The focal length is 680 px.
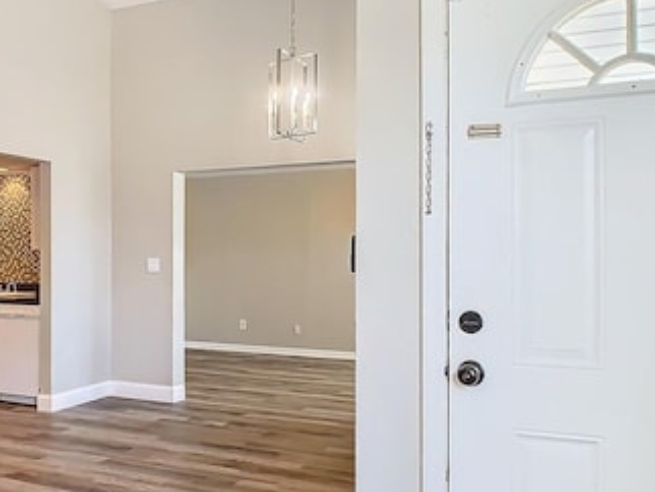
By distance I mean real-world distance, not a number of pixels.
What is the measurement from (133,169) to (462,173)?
4.61 meters

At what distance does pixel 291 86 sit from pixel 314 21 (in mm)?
1049

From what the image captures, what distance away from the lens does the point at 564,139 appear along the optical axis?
1.92 metres

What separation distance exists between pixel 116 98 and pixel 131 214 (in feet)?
3.57

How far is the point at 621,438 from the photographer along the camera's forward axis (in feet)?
6.10

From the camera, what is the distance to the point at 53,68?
5.41 meters

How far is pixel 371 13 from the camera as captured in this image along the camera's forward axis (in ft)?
6.87

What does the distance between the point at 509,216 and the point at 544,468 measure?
69 cm

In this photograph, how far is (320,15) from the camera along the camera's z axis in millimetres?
5502

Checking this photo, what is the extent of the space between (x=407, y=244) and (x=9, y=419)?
432cm

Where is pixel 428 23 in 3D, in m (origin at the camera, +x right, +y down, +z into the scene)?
(0.28, -0.64, 2.03)

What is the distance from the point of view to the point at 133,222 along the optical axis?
6.03 meters

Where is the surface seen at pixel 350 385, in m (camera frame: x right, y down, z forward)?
(0.22, 1.46, 7.14)

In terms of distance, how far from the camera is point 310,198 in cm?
897

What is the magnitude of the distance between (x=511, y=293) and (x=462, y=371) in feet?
0.83

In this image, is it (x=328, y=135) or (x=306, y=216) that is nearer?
(x=328, y=135)

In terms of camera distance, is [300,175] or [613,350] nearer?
[613,350]

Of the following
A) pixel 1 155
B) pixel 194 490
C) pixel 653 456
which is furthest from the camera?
pixel 1 155

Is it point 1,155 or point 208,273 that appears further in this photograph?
point 208,273

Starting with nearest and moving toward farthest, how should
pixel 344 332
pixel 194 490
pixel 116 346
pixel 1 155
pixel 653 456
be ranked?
pixel 653 456
pixel 194 490
pixel 1 155
pixel 116 346
pixel 344 332

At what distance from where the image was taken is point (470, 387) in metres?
1.97

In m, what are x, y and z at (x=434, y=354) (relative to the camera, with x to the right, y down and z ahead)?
(0.30, 0.31, 2.00)

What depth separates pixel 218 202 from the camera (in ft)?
31.0
